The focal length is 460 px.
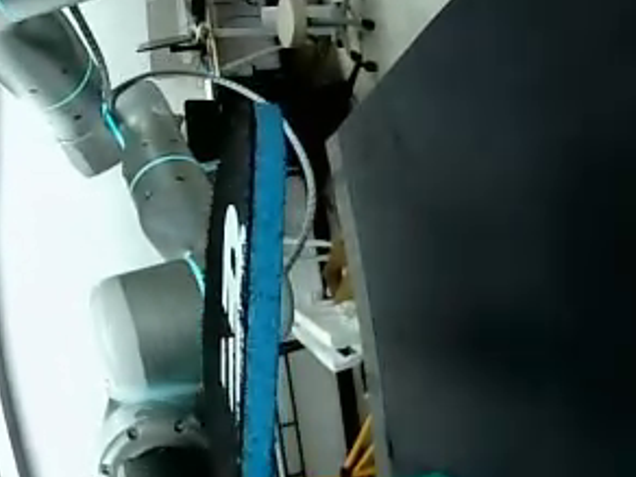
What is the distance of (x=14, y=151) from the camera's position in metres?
2.832

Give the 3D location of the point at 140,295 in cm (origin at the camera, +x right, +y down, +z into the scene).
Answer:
(-13.9, 4.2, 34.2)

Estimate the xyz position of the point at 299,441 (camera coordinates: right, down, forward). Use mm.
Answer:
(-112, 1420, 3025)

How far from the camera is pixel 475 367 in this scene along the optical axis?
579 mm

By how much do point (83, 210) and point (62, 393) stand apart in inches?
50.27

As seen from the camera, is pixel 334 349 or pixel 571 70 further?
pixel 334 349

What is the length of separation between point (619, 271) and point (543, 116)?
0.169 meters

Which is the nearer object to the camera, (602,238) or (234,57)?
(602,238)

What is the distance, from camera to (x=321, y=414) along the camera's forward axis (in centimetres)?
309.5

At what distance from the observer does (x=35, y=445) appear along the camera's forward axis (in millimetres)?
2522

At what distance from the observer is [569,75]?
37.4 cm

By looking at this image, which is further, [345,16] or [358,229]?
[345,16]

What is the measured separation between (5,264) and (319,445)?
2.611 m

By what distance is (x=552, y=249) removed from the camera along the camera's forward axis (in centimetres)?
43.5

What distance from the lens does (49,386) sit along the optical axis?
2.621 meters

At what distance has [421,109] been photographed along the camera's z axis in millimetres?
645

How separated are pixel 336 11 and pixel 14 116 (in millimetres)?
2427

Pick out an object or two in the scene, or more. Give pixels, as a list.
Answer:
- insole [247,290]
